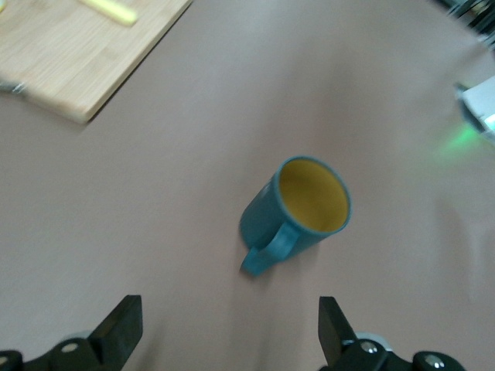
How far above or below the gripper's pointing line is the cup in the wrist camera image? Answer in centimeters. Answer: Should be 2.7 cm up.
the 3d offset from hand to the cutting board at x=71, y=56 in hand frame
Answer in centimeters. Answer: Shift 18.5 cm left, 19.3 cm up and 17.7 cm forward.
Do you need to move left to be aligned with the cup? (Y/N) Answer: N
